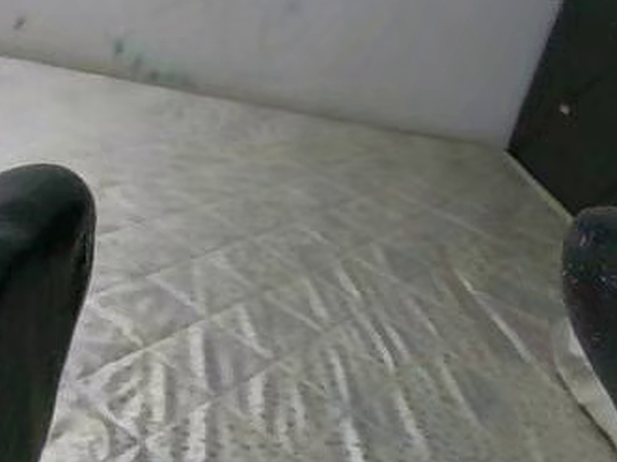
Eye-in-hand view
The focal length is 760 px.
- What's the additional depth of pixel (273, 231) compared with pixel (584, 427)?
- 0.191 metres
- In this photo, does pixel (493, 237) lie less than 3 metres from the point the shot was taken from?
- yes
- Which is the more distant of pixel (129, 95) and pixel (373, 272)?
- pixel (129, 95)
- distance camera pixel (334, 183)
- 1.244 metres
